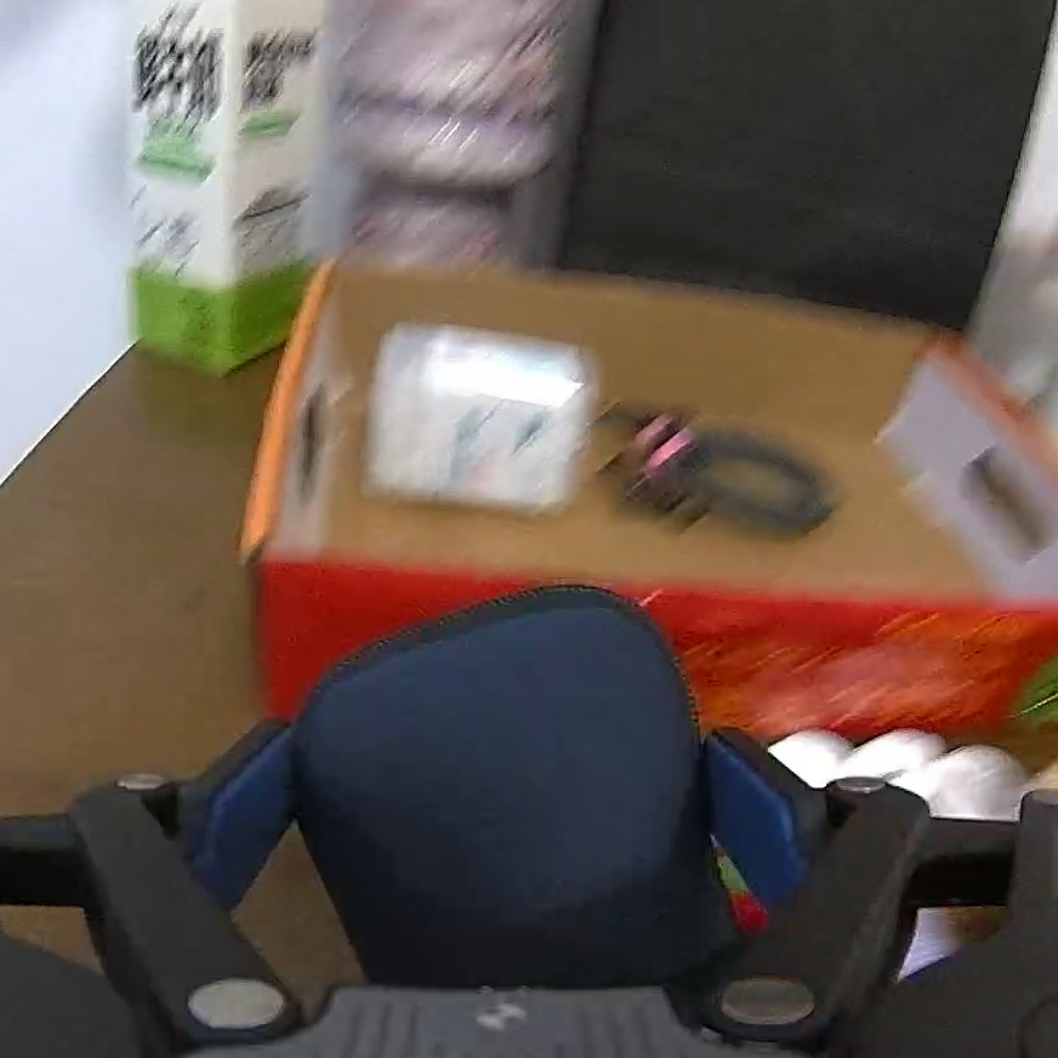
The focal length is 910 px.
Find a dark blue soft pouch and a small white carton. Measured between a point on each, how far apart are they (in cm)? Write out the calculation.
Dark blue soft pouch: at (493, 712), depth ≈ 12.9 cm
Small white carton: at (481, 419), depth ≈ 34.8 cm
Gap in the image plane ≈ 6.6 cm
Depth gap = 34.8 - 12.9 = 21.9 cm
Total distance = √(gap in the image plane² + depth gap²) = √(6.6² + 21.9²) = 22.9 cm
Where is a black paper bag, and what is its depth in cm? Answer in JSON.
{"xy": [808, 91], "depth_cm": 44.1}
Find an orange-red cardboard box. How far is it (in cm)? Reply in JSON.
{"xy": [760, 640], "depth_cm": 25.4}
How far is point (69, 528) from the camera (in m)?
0.333
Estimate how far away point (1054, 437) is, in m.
0.500
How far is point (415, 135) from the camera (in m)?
0.456
